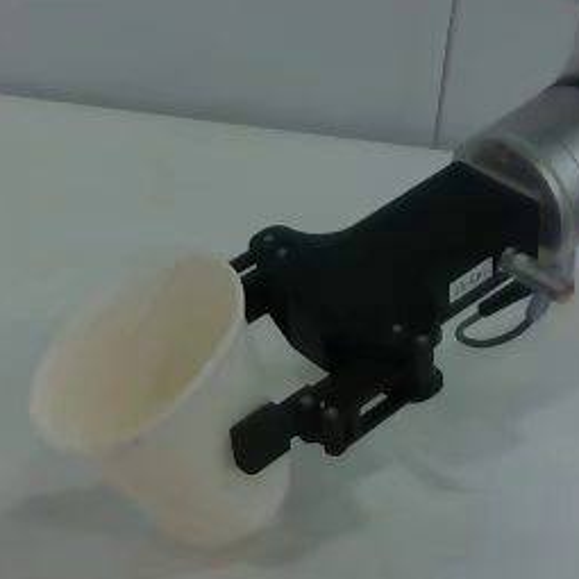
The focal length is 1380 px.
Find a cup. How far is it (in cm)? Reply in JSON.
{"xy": [146, 382], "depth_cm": 46.0}
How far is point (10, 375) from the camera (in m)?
0.595
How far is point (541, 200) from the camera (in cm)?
46.5
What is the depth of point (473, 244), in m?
0.461
